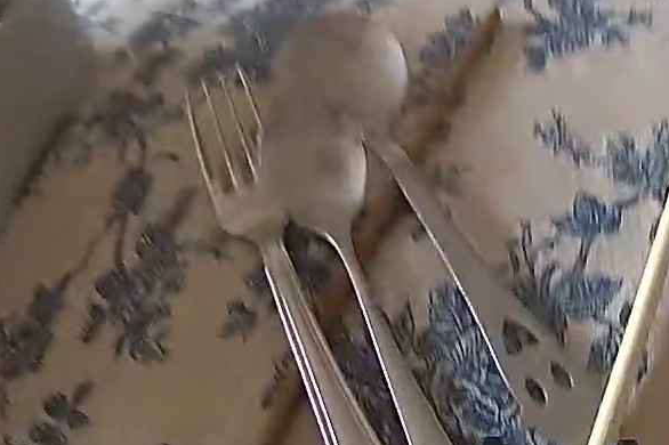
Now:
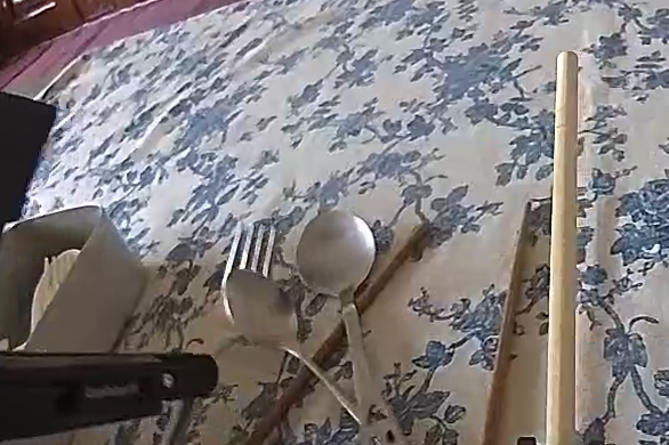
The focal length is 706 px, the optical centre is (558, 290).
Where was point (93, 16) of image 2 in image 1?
out of view
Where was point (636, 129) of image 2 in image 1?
out of view
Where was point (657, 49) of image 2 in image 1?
out of view
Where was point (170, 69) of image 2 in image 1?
out of view
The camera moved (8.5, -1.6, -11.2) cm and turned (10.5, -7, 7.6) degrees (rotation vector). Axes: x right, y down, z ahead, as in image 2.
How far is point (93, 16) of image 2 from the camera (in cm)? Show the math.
Match in image 1: out of view, so can't triangulate
Depth by eye ≈ 141.6 cm
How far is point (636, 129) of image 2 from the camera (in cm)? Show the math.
Match in image 1: out of view, so can't triangulate
Depth by eye ≈ 38.7 cm
